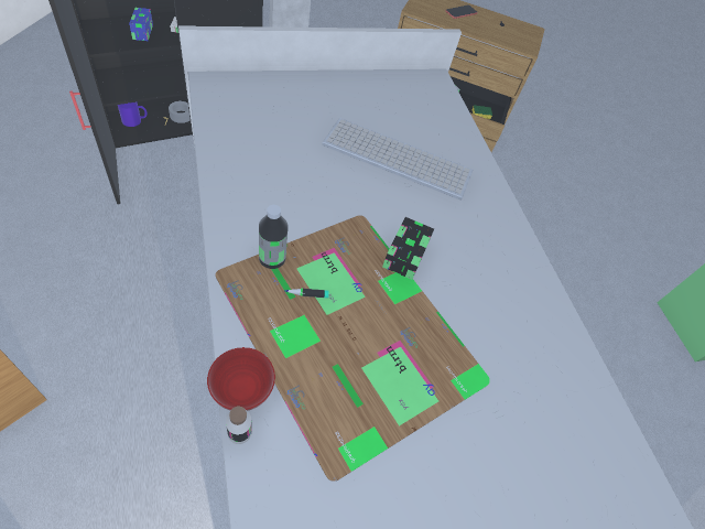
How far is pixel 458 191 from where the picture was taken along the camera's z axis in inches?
56.78

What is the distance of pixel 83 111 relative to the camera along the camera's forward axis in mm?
2515

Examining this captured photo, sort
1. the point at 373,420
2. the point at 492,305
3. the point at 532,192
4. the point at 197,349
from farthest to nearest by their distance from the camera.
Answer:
the point at 532,192, the point at 197,349, the point at 492,305, the point at 373,420

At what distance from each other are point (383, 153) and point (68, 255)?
1378 mm

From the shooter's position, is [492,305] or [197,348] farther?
[197,348]

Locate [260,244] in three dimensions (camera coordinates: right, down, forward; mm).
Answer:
(-209, -46, 1159)

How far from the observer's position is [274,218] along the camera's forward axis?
3.584 ft

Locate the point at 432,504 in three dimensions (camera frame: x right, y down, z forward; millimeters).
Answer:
(151, 454, 966)

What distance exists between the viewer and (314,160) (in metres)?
1.452

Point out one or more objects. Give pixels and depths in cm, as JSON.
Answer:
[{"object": "bottle", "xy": [272, 238], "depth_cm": 112.0}, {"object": "box", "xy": [408, 248], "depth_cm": 123.8}, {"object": "bowl", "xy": [241, 378], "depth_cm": 104.8}]

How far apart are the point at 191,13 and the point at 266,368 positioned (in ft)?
5.404

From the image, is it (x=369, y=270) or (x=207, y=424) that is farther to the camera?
(x=207, y=424)

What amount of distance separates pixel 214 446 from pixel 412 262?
0.993m

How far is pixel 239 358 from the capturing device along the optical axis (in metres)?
1.049

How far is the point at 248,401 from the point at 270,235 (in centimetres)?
35.2

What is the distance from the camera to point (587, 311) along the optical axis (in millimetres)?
2269

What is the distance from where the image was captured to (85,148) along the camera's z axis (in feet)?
7.812

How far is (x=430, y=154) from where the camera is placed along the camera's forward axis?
4.965 ft
